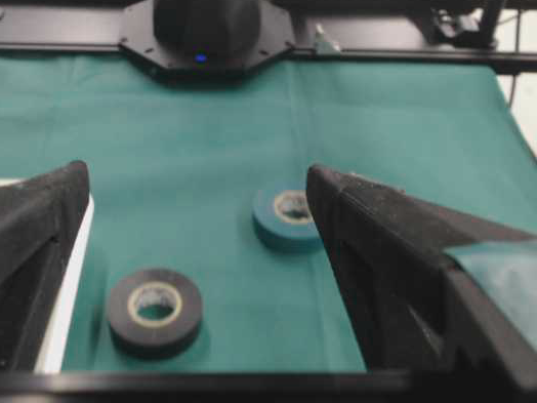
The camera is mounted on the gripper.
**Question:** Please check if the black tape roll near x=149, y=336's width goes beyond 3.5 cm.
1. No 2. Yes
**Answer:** 2

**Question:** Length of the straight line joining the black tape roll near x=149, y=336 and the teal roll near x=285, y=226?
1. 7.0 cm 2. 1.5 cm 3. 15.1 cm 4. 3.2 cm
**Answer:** 3

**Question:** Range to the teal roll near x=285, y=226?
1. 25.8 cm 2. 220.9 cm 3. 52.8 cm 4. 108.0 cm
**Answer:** 3

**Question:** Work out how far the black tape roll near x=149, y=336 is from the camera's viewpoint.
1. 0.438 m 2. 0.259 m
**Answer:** 1

